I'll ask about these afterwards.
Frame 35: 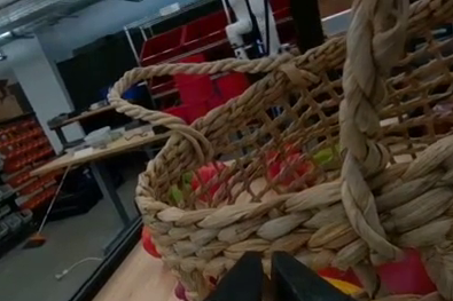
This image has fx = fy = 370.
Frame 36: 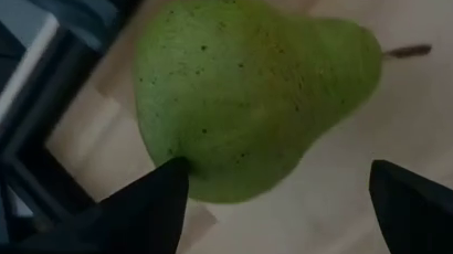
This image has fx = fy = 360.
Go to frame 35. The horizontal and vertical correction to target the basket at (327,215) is 1.7 cm to the right and 1.4 cm up.
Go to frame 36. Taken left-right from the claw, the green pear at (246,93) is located 1.2 cm to the left.
